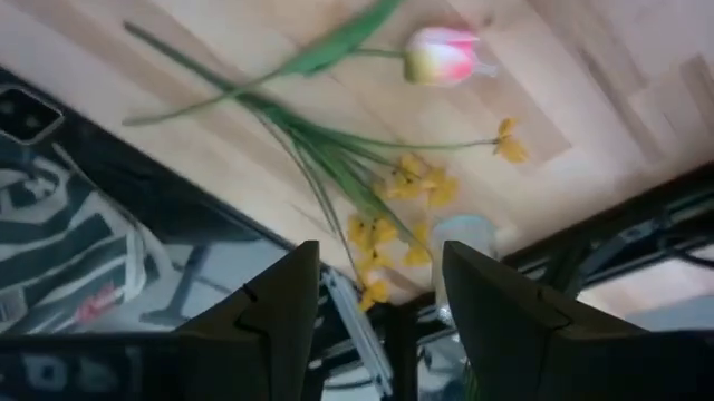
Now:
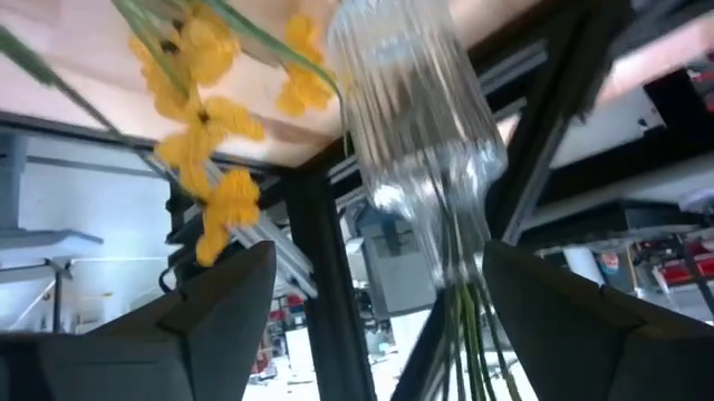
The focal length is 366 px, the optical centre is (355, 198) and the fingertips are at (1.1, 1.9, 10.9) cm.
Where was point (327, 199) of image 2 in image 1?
[412, 336]
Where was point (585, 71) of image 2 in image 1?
[566, 275]
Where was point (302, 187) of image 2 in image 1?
[398, 322]
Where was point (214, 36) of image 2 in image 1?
[387, 226]
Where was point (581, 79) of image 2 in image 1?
[565, 278]
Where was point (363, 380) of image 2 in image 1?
out of view
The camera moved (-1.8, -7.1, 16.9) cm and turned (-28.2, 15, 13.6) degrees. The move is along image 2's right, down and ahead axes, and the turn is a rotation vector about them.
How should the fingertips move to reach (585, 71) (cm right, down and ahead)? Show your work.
In image 1: (566, 275)
Lens distortion: small
Without the rotation = (566, 275) rotated by (28.2, -15, -13.6) degrees = (449, 54)
Disparity in x = 449 − 585 = -136 px
Pixels from centre = 449 − 355 = 94 px
Depth = (focal length × move right − pixels from centre × move ahead) / disparity = (366 × (-1.8) − 94 × 16.9) / (-136) = (-658.8 − 1588.6) / (-136) = -2247.4 / (-136) = 16.5 cm
Right of the camera ≈ 10.5 cm
Down from the camera ≈ -5.8 cm
Offset = (right, down, depth) − fingertips = (10.5, -5.8, 16.5) − (1.1, 1.9, 10.9) = (9.4, -7.7, 5.6) cm
Between the fingers? no
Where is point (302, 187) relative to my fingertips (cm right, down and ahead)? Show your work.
In image 1: (398, 322)
Lens distortion: small
Without the rotation = (398, 322) rotated by (28.2, -15, -13.6) degrees = (306, 136)
Disparity in y = 136 − 187 = -51 px
Pixels from centre = 136 − 198 = -62 px
Depth = (focal length × move down − pixels from centre × move ahead) / disparity = (366 × (-7.1) − (-62) × 16.9) / (-51) = (-2598.6 − (-1047.8)) / (-51) = -1550.8 / (-51) = 30.4 cm
Right of the camera = (x − centre x) × depth / focal length = (302 − 355) × 30.4 / 366 = -4.4 cm
Down from the camera = (y − centre y) × depth / focal length = (187 − 198) × 30.4 / 366 = -0.9 cm
Offset = (right, down, depth) − fingertips = (-4.4, -0.9, 30.4) − (1.1, 1.9, 10.9) = (-5.5, -2.8, 19.5) cm
Between the fingers? no
